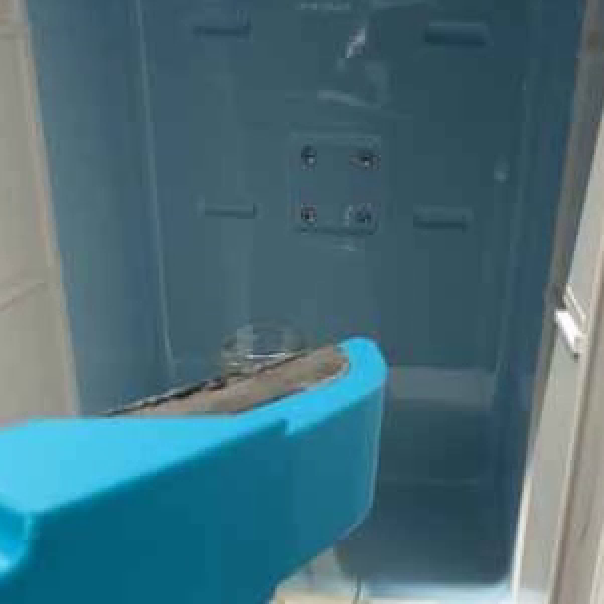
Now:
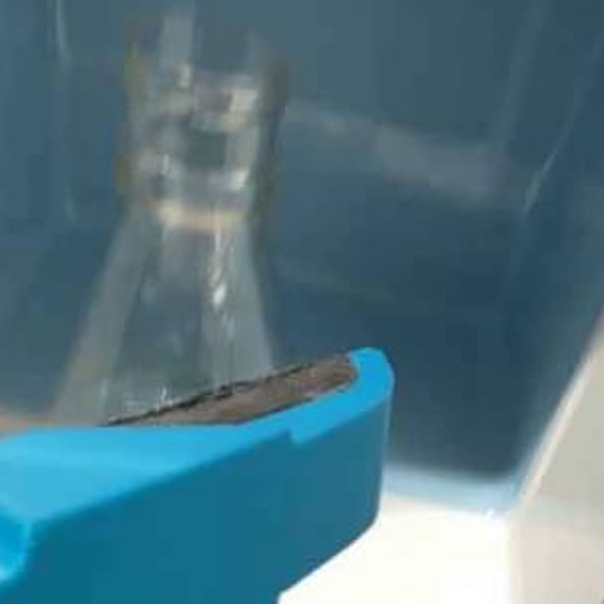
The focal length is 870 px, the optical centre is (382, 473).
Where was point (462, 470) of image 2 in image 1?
[472, 579]
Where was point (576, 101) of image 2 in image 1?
[504, 332]
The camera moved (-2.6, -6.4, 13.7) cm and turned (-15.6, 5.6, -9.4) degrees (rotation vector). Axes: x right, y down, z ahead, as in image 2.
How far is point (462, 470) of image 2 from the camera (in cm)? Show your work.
Same point in image 1: (472, 579)
Lens distortion: small
With the camera's turn undone = (472, 579) rotated by (15.6, -5.6, 9.4) degrees = (388, 348)
Parallax in y = 348 - 470 = -122 px
Pixels from centre = 348 - 473 = -125 px
Depth = (focal length · move down - pixels from centre · move ahead) / parallax = (870 · (-6.4) - (-125) · 13.7) / (-122) = (-5568 - (-1712.5)) / (-122) = -3855.5 / (-122) = 31.6 cm
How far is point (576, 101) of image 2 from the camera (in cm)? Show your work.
Same point in image 1: (504, 332)
Lens distortion: small
With the camera's turn undone = (504, 332) rotated by (15.6, -5.6, 9.4) degrees = (468, 92)
Parallax in x = 468 - 576 = -108 px
Pixels from centre = 468 - 382 = 86 px
Depth = (focal length · move right - pixels from centre · move ahead) / parallax = (870 · (-2.6) - 86 · 13.7) / (-108) = (-2262 - 1178.2) / (-108) = -3440.2 / (-108) = 31.9 cm
